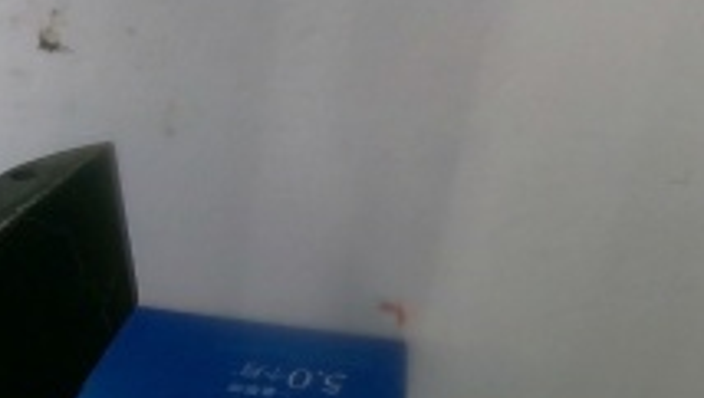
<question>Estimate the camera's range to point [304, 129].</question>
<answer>The depth is 0.222 m.</answer>
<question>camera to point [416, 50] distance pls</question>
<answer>About 0.210 m from the camera.</answer>
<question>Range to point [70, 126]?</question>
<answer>0.227 m, roughly.</answer>
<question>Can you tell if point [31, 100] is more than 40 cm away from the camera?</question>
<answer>No</answer>
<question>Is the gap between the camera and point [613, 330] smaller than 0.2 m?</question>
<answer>No</answer>
